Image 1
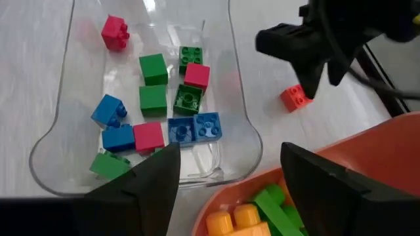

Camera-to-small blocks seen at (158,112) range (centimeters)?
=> around 26.2cm
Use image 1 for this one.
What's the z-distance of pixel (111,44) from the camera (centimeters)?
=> around 28.4cm
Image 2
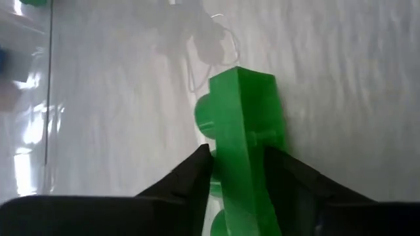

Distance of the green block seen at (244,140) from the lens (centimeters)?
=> around 8.8cm
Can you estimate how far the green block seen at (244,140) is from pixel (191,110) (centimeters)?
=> around 5.9cm
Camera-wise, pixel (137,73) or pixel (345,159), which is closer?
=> pixel (345,159)
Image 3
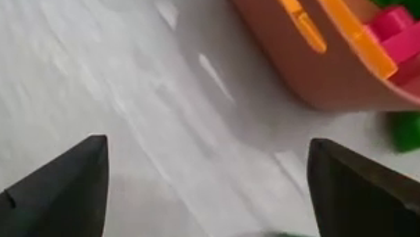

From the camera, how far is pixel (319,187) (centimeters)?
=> around 11.4cm
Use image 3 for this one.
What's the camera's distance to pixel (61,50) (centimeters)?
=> around 30.5cm
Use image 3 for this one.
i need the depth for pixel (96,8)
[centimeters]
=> around 31.4cm
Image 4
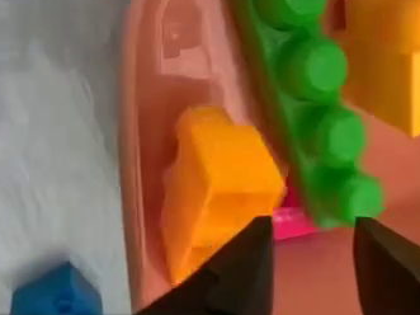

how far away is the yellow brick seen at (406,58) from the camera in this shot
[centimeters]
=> around 16.3cm
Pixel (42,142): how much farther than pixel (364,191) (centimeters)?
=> around 3.8cm
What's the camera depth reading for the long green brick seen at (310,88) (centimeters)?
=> around 16.6cm
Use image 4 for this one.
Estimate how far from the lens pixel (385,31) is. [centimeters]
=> around 17.1cm
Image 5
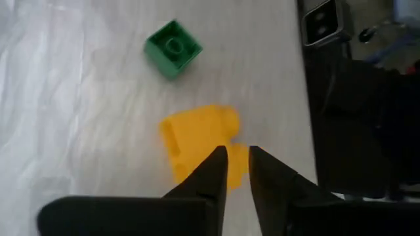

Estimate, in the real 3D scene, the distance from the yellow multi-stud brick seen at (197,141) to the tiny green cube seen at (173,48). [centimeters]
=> around 7.7cm
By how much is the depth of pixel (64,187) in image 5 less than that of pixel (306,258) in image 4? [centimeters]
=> 9.1cm
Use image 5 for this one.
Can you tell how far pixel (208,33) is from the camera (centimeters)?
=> around 20.5cm
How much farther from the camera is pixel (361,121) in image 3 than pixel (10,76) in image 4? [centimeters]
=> 15.8cm
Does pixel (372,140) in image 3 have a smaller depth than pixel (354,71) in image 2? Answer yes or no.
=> no
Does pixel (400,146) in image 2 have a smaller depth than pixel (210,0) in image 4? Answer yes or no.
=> yes
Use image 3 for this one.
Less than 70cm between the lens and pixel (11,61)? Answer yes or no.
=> yes
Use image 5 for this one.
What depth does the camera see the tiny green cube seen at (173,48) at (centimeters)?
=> around 16.6cm
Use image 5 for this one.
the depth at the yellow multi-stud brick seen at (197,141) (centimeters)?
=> around 14.9cm
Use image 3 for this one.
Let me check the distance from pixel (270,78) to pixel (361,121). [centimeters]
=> around 7.5cm
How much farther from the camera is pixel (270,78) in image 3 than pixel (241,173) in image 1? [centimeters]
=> 6.3cm
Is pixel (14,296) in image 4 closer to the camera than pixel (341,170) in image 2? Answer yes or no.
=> no
